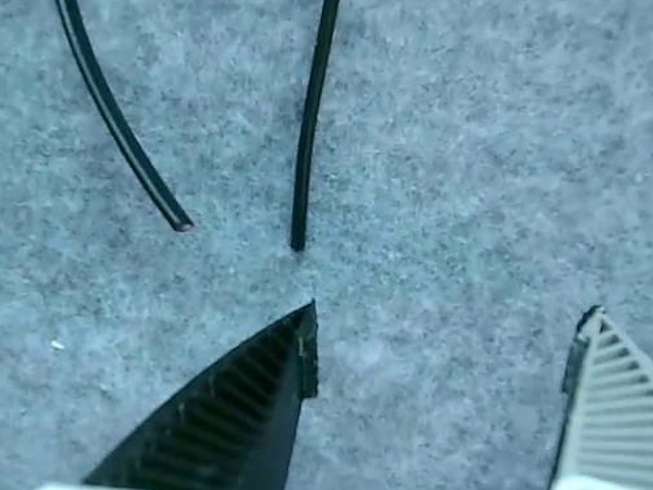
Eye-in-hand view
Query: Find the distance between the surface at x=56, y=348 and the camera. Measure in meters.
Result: 0.149
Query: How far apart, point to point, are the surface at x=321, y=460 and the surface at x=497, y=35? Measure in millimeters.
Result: 106
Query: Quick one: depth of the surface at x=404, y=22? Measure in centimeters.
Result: 13.0
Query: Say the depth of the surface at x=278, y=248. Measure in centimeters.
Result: 13.9
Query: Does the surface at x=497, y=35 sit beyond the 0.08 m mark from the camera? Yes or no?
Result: yes
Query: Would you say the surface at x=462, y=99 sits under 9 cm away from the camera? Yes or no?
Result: no
